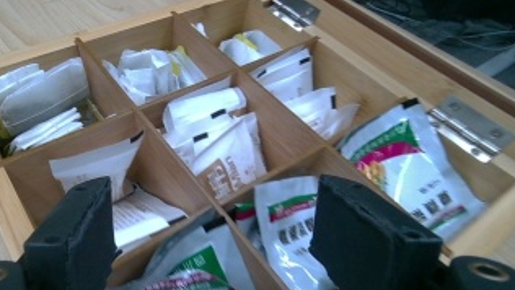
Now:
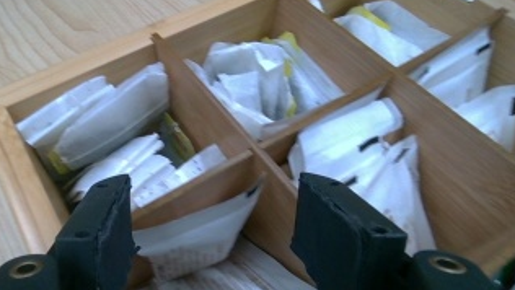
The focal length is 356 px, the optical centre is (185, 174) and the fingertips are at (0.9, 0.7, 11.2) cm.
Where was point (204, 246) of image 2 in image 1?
[100, 177]
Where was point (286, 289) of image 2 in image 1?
[158, 210]
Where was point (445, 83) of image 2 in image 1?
[279, 82]
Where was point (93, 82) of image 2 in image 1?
[29, 67]
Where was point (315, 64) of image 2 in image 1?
[197, 67]
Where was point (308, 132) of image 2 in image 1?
[175, 103]
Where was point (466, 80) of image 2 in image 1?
[296, 81]
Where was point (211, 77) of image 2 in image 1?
[119, 72]
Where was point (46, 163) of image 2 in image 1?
out of view
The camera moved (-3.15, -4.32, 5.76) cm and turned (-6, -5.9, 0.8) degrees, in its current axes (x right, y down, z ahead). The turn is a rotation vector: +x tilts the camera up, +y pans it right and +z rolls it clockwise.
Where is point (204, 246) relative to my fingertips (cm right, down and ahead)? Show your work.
In image 1: (100, 177)
Lens distortion: small
With the camera's turn undone = (100, 177) rotated by (6, 5.9, -0.8) degrees = (137, 141)
Disparity in y = 141 - 246 = -105 px
Pixels from centre = 141 - 174 = -33 px
Depth = (focal length * move down - pixels from centre * move ahead) / disparity = (356 * (-4.32) - (-33) * 5.76) / (-105) = (-1537.92 - (-190.08)) / (-105) = -1347.84 / (-105) = 12.8 cm
Right of the camera = (x - centre x) * depth / focal length = (204 - 185) * 12.8 / 356 = 0.7 cm
Down from the camera = (y - centre y) * depth / focal length = (246 - 174) * 12.8 / 356 = 2.6 cm
Offset = (right, down, depth) - fingertips = (0.7, 2.6, 12.8) - (0.9, 0.7, 11.2) = (-0.2, 1.9, 1.6) cm
Would closing now pinch that exact spot? no
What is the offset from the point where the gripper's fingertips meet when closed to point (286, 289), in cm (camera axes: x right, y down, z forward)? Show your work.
In image 1: (158, 210)
Lens distortion: small
With the camera's turn undone = (158, 210) rotated by (6, 5.9, -0.8) degrees = (195, 173)
Disparity in y = 173 - 289 = -116 px
Pixels from centre = 173 - 174 = -1 px
Depth = (focal length * move down - pixels from centre * move ahead) / disparity = (356 * (-4.32) - (-1) * 5.76) / (-116) = (-1537.92 - (-5.76)) / (-116) = -1532.16 / (-116) = 13.2 cm
Right of the camera = (x - centre x) * depth / focal length = (286 - 185) * 13.2 / 356 = 3.7 cm
Down from the camera = (y - centre y) * depth / focal length = (289 - 174) * 13.2 / 356 = 4.3 cm
Offset = (right, down, depth) - fingertips = (3.7, 4.3, 13.2) - (0.9, 0.7, 11.2) = (2.8, 3.6, 2.0) cm
Would closing now pinch that exact spot? no
